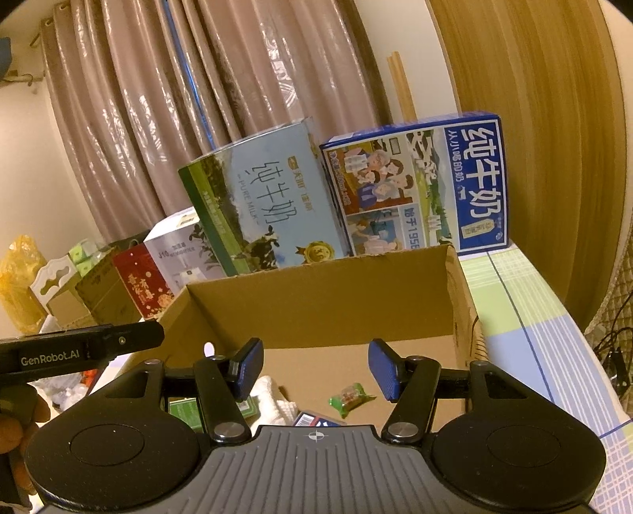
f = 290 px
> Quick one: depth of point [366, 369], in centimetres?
33.4
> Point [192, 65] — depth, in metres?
1.014
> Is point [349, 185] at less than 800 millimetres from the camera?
yep
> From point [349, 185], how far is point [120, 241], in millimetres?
1660
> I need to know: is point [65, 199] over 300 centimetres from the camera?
nope
